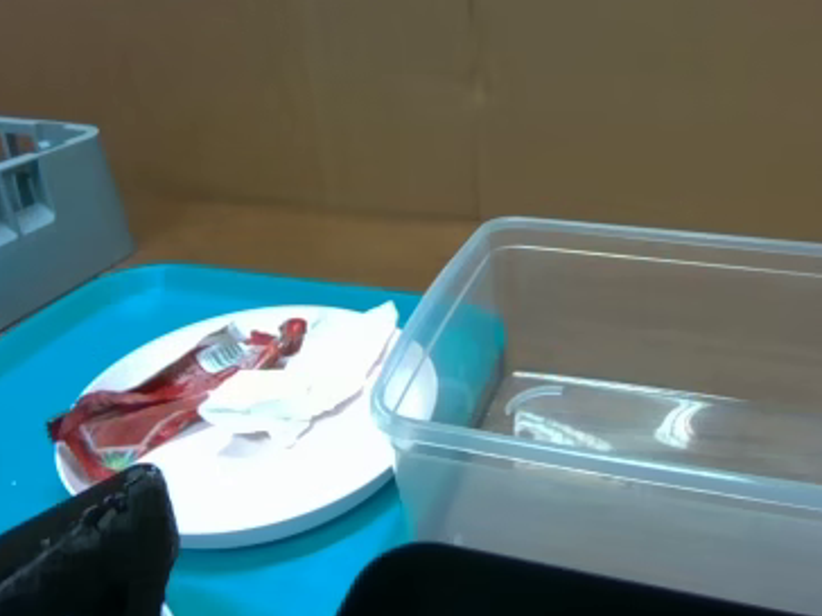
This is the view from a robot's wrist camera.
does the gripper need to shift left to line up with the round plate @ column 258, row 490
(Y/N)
Y.

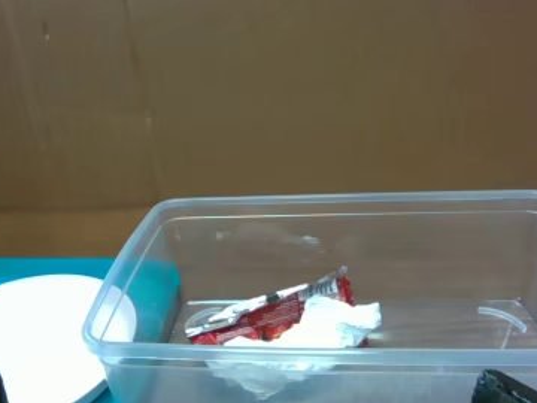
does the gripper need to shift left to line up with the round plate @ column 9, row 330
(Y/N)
Y.

